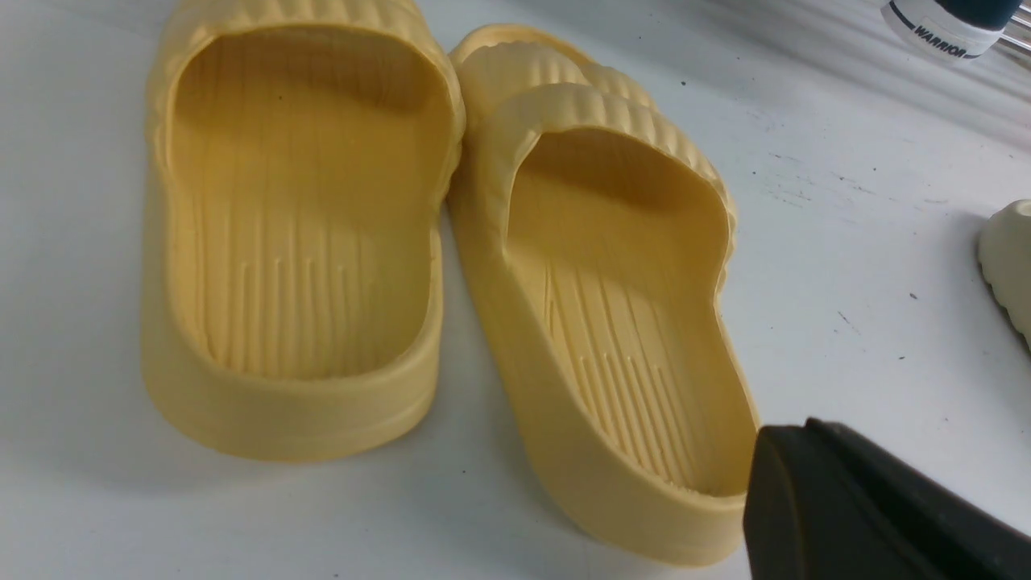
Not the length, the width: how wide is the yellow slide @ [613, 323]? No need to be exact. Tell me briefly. The yellow slide @ [613, 323] measures 4 inches across.
